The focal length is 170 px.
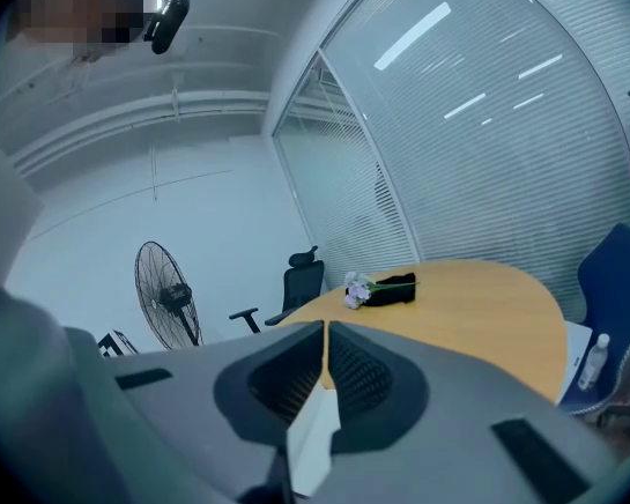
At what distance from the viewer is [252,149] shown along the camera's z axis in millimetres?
1876

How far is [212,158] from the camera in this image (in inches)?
66.06

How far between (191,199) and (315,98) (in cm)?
153.4

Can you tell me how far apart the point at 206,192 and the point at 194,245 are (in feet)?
1.876

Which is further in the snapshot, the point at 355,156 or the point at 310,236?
the point at 310,236

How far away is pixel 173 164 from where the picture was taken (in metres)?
1.498

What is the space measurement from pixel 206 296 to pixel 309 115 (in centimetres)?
189.5

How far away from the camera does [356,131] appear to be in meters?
0.909

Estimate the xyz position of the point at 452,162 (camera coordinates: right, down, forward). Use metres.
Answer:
(0.607, -0.387, 0.569)

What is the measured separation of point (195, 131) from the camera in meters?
1.618

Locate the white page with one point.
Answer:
[313,435]

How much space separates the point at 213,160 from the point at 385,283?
2126 millimetres

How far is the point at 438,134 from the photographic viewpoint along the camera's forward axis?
56.4 cm

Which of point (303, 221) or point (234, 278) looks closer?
point (234, 278)

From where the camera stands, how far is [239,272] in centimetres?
167.9

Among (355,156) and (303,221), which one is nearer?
(355,156)

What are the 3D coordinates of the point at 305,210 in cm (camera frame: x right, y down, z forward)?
(-9.9, -42.4, 175.8)

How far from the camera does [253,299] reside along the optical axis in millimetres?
1693
